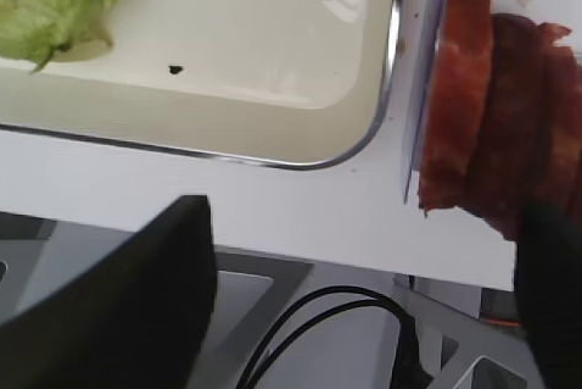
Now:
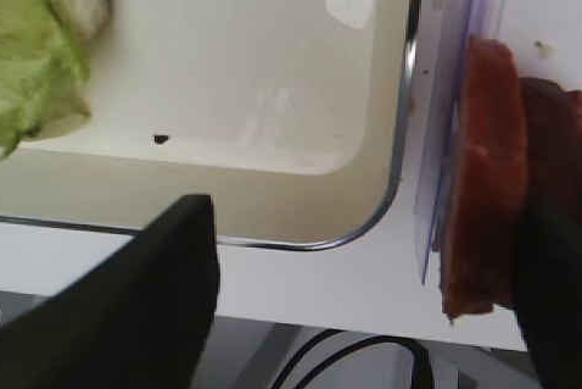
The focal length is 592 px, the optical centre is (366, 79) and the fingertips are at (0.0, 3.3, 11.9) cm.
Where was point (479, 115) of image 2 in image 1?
[454, 20]
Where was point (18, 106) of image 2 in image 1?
[53, 22]
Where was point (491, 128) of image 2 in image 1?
[463, 32]
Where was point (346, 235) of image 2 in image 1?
[338, 157]
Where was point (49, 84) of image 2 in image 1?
[81, 4]
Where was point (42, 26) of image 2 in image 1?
out of view
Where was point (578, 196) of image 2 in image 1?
[538, 103]
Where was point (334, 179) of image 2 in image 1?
[330, 112]
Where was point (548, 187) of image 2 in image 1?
[512, 94]
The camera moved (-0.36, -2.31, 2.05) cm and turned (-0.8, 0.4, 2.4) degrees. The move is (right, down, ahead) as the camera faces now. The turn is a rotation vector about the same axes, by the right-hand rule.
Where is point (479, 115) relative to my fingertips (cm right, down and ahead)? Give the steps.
Match in image 1: (454, 20)
Lens distortion: small
Without the rotation = (454, 20) rotated by (0.8, -0.4, -2.4) degrees = (447, 8)
Disparity in y = 8 - 115 = -107 px
Pixels from centre = 8 - 79 = -71 px
Depth = (focal length * move down - pixels from centre * move ahead) / disparity = (592 * (-2.31) - (-71) * 2.05) / (-107) = (-1367.52 - (-145.55)) / (-107) = -1221.97 / (-107) = 11.4 cm
Right of the camera = (x - centre x) * depth / focal length = (479 - 366) * 11.4 / 592 = 2.2 cm
Down from the camera = (y - centre y) * depth / focal length = (115 - 79) * 11.4 / 592 = 0.7 cm
Offset = (right, down, depth) - fingertips = (2.2, 0.7, 11.4) - (0.0, 3.3, 11.9) = (2.2, -2.6, -0.5) cm
Is that point where the fingertips would close? no
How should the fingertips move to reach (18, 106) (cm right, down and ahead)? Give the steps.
Match in image 1: (53, 22)
Lens distortion: small
Without the rotation = (53, 22) rotated by (0.8, -0.4, -2.4) degrees = (45, 27)
Disparity in y = 27 - 106 = -79 px
Pixels from centre = 27 - 79 = -52 px
Depth = (focal length * move down - pixels from centre * move ahead) / disparity = (592 * (-2.31) - (-52) * 2.05) / (-79) = (-1367.52 - (-106.6)) / (-79) = -1260.92 / (-79) = 16.0 cm
Right of the camera = (x - centre x) * depth / focal length = (18 - 366) * 16.0 / 592 = -9.4 cm
Down from the camera = (y - centre y) * depth / focal length = (106 - 79) * 16.0 / 592 = 0.7 cm
Offset = (right, down, depth) - fingertips = (-9.4, 0.7, 16.0) - (0.0, 3.3, 11.9) = (-9.4, -2.6, 4.1) cm
Is that point where the fingertips would close? no
